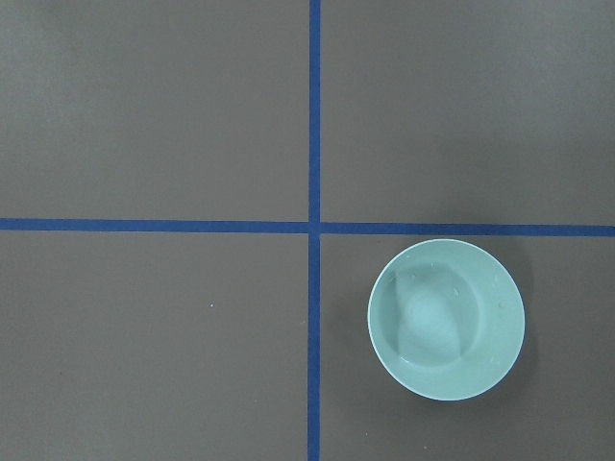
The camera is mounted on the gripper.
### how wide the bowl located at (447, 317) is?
12.0 centimeters

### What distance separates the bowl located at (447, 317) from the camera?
38.2 centimeters

